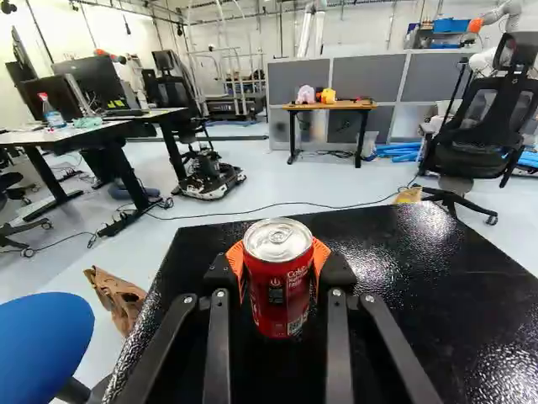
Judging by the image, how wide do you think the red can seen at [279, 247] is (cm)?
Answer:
That'd be about 4.7 centimeters.
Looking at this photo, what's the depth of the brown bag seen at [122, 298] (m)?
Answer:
0.783 meters from the camera.
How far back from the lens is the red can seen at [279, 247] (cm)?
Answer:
That's 14.9 centimeters.
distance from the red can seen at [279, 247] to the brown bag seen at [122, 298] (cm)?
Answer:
Roughly 94.0 centimeters in a straight line.
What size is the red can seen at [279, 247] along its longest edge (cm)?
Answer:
11.1 centimeters.
